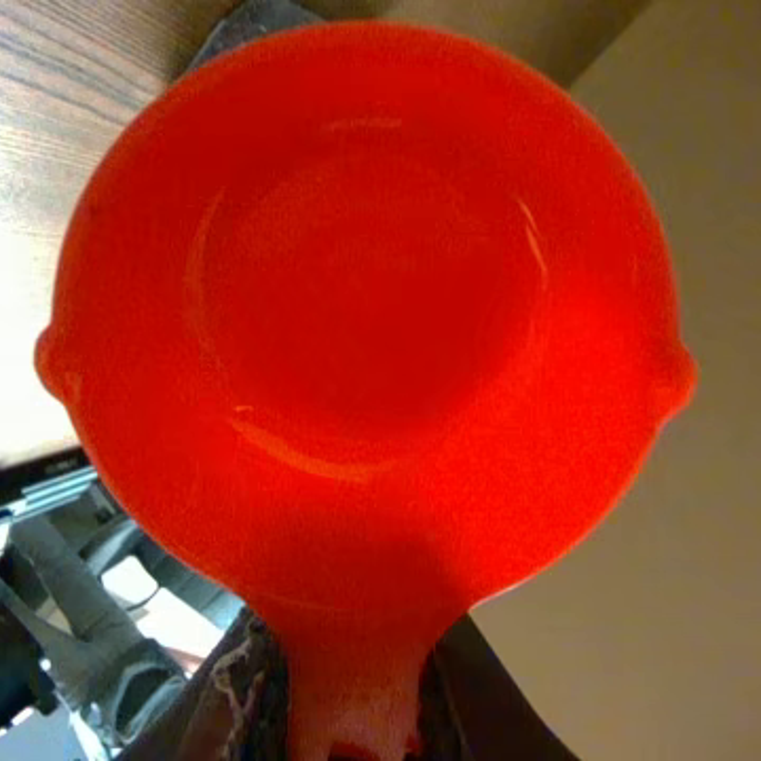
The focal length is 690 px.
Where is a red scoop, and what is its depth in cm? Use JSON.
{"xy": [364, 366], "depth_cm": 9.0}
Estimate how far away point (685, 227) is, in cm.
73.5
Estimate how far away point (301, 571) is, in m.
0.084
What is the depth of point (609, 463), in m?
0.085
